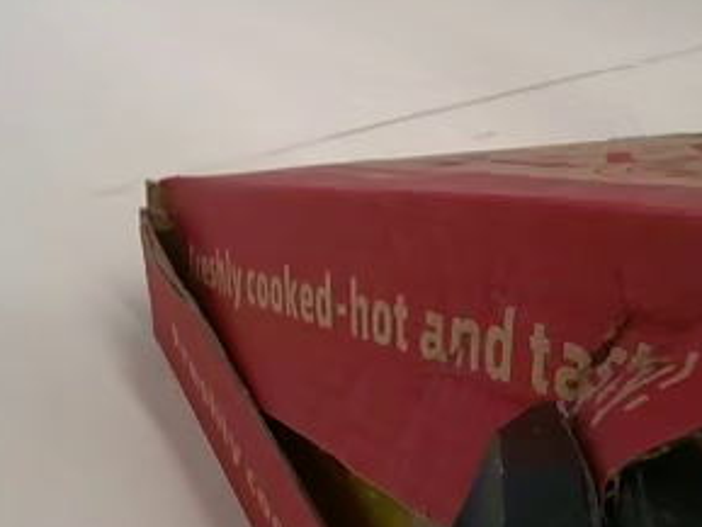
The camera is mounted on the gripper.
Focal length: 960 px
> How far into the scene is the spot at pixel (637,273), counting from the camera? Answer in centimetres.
8.3
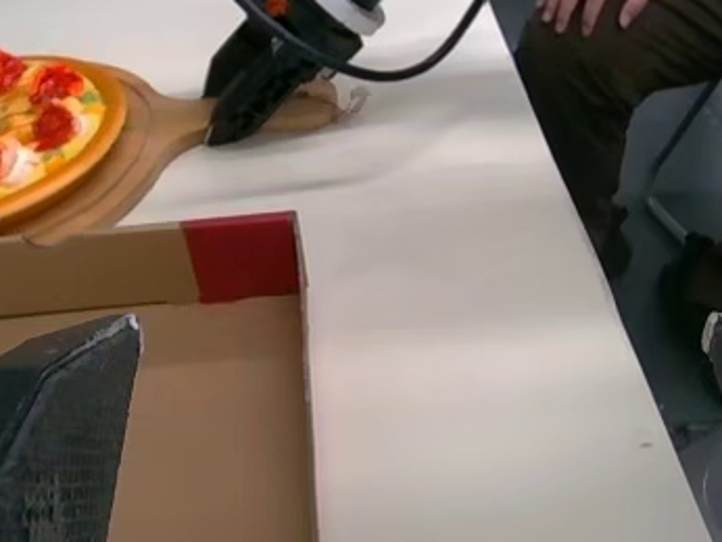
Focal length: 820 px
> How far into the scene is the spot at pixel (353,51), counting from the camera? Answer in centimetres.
41.9
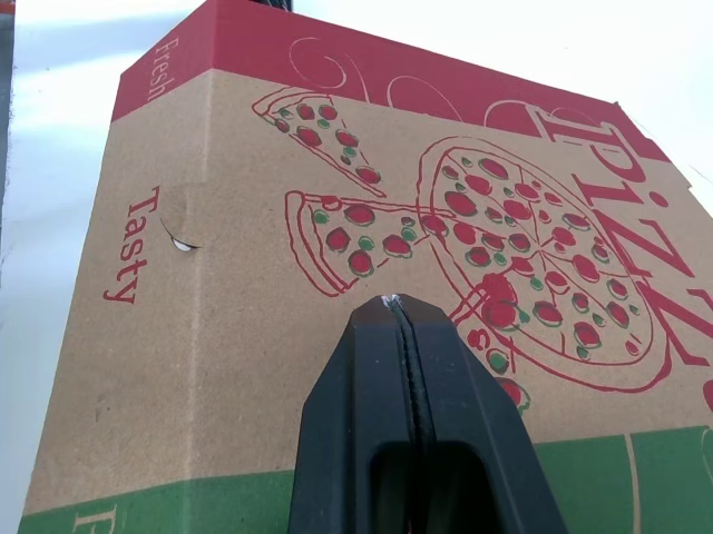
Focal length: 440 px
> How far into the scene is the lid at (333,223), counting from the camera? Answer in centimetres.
12.0
